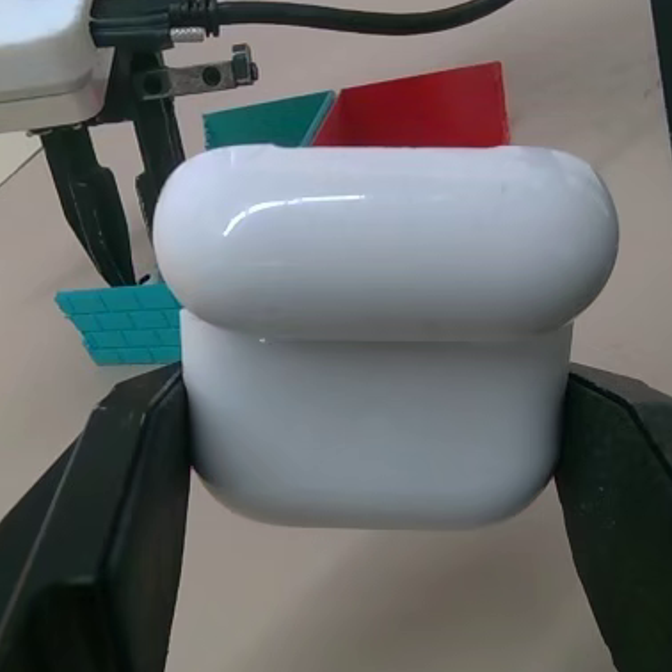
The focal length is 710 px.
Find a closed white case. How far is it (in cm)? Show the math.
Position in the image: (381, 356)
Opposite edges: (182, 337), (571, 337)
Size in pixels = 571 - 182 = 389 px
Physical size ≈ 4.8 cm
Distance = focal length * physical size / size in pixels = 710 * 4.8 / 389 = 8.8 cm
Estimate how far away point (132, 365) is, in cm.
25.0
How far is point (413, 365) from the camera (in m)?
0.084
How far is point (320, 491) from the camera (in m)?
0.089
